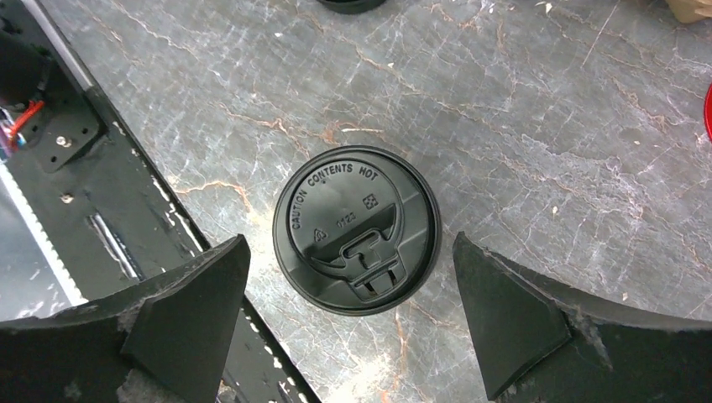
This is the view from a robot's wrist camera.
Who is nearer to the camera, the spot at pixel 645,312 or the spot at pixel 674,112?
spot at pixel 645,312

what is distance of the spot at pixel 113,357 to the camera
Measure in meters. Just the number.
0.066

Work out how far the spot at pixel 166,252 is from the camera's viewpoint. Measure in meters. Just the number.
0.313

Say the depth of the spot at pixel 244,153. Measure in meters. Just the number.
0.312

The spot at pixel 642,102 is how far from the camera (meters)? Just the number.
0.260

